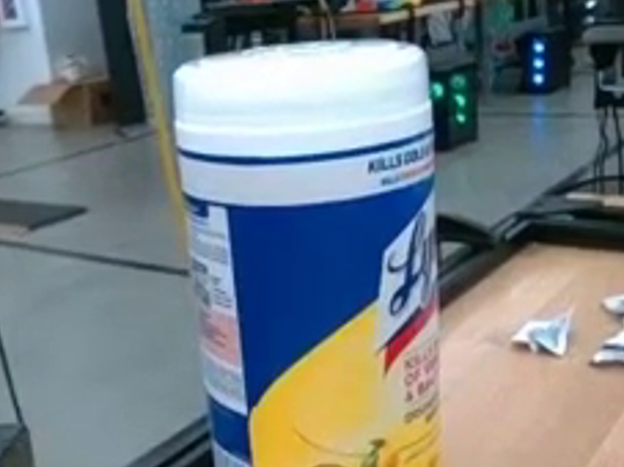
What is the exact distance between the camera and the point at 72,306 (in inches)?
114.11

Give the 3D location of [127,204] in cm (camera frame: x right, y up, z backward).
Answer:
(-85.5, 13.0, -408.3)

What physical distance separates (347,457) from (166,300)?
2593mm

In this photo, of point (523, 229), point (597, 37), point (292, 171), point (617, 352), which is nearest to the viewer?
point (292, 171)

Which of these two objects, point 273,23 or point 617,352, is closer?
point 617,352

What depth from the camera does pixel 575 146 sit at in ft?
13.825

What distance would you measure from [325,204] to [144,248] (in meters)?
3.160

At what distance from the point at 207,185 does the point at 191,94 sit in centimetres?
3.4

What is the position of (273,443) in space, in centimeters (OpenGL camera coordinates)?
(-1.6, -8.5, -35.3)

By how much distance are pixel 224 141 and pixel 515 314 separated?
1.192 ft

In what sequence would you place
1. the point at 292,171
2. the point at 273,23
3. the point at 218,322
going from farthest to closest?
the point at 273,23 → the point at 218,322 → the point at 292,171

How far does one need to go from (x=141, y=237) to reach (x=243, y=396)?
128.24 inches

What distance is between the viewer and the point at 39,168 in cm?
477.3

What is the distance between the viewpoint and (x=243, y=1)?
4546 millimetres

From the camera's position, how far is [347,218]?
1.063 feet

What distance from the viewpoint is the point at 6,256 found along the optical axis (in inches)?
137.05

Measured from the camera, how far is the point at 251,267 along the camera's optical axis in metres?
0.330

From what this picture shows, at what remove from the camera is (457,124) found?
4.488m

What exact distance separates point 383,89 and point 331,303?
0.261ft

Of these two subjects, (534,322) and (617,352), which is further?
(534,322)

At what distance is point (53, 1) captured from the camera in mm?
5416

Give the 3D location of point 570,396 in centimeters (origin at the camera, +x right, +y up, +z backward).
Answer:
(14.5, -9.3, -50.8)

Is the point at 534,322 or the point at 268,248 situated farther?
the point at 534,322
